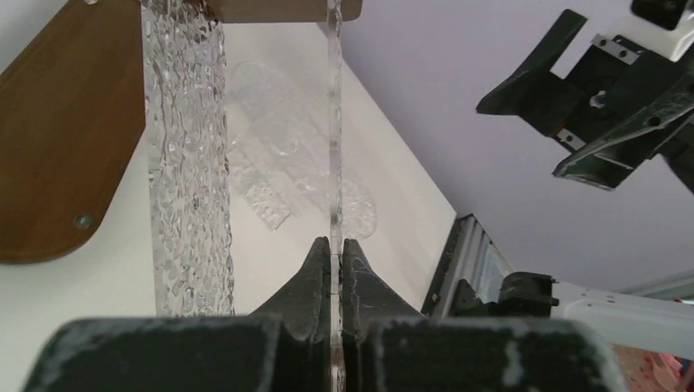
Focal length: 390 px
In this photo, of the surface at (117, 275) and the surface at (534, 220), the one closer to the camera is the surface at (117, 275).
Relative to the camera, the surface at (132, 234) sits at a depth of thirty-two centimetres.
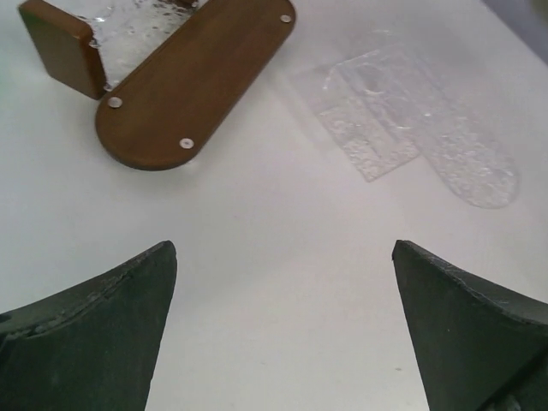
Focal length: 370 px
In this photo, of the surface at (1, 137) and the surface at (461, 81), the one closer to the camera is the surface at (1, 137).
Relative to the camera, the surface at (136, 378) sits at a depth of eleven centimetres.
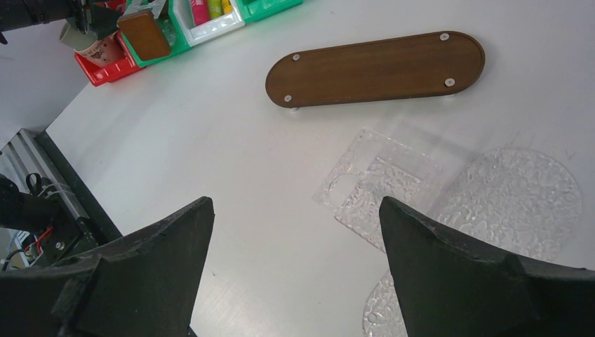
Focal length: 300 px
In this photo, of the surface at (475, 105) and the surface at (537, 246), the one closer to the camera is the surface at (537, 246).
Relative to the camera, the surface at (302, 41) sits at a depth of fifty-three centimetres.
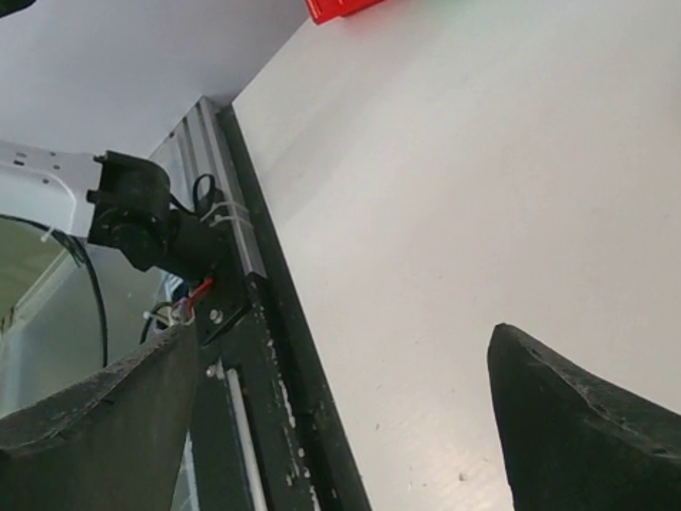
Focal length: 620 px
In this photo, of the surface at (5, 53) and the surface at (302, 319), the one closer to the camera is the surface at (302, 319).
Relative to the camera, the surface at (675, 152) sits at a depth of thirty-seven centimetres.
